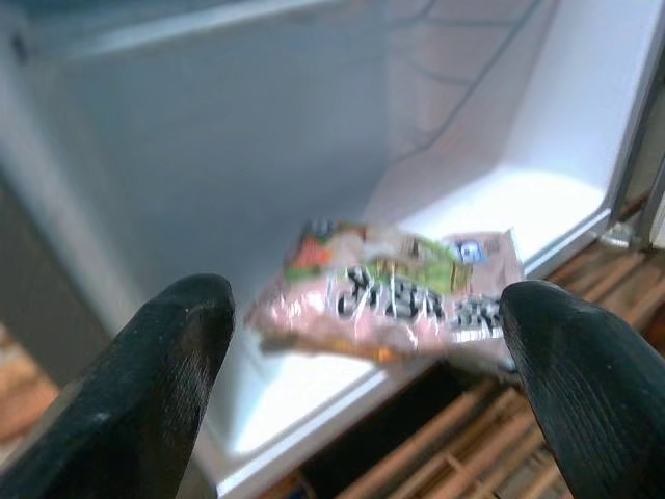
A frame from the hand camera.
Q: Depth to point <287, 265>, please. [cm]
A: Approximately 28.2 cm.
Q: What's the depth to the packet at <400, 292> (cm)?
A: Approximately 23.7 cm.
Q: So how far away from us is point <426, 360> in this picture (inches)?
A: Approximately 10.1 in.
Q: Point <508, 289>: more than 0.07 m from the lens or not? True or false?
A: True.
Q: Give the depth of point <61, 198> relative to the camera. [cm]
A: Approximately 12.0 cm.
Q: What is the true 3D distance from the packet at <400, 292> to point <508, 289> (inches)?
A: Approximately 5.4 in.
